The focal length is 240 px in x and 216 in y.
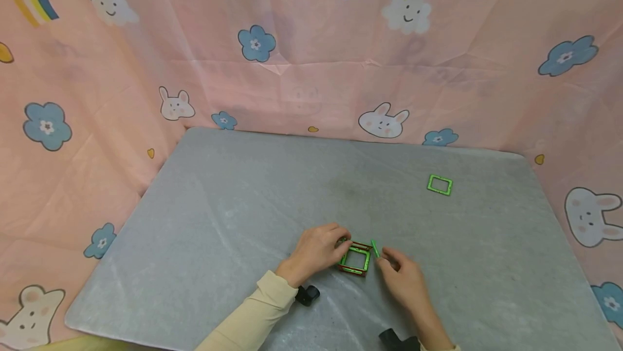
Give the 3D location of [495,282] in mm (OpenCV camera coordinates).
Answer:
(377, 231, 461)

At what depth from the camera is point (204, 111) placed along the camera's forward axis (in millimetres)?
712

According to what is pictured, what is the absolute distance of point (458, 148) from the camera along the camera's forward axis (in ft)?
2.19

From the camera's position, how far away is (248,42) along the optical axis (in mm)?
528

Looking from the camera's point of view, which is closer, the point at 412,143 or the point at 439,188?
the point at 439,188

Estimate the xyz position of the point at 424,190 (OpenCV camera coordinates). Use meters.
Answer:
(0.309, 0.043, 0.597)

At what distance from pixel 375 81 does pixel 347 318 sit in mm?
556

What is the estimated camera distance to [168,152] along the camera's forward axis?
70.3 cm

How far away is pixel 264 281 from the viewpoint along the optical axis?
15.67 inches

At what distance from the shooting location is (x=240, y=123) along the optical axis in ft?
2.35

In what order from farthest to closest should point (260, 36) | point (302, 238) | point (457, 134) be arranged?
point (457, 134) > point (260, 36) > point (302, 238)

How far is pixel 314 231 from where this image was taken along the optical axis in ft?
1.46

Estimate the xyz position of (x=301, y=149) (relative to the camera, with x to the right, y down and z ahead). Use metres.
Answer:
(-0.005, -0.084, 0.690)

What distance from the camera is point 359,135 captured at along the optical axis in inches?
26.74

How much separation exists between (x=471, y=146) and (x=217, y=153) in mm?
725

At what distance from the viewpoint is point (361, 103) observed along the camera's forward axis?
598 millimetres

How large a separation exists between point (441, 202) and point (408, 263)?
0.799ft

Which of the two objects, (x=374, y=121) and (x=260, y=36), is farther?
(x=374, y=121)

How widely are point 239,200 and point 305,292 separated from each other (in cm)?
29.1

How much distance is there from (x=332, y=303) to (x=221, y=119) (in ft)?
2.03

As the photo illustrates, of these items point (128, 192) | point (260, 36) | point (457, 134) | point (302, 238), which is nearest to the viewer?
point (302, 238)

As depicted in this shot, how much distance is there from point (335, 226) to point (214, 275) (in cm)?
28.2

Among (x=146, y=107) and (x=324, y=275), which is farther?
(x=146, y=107)
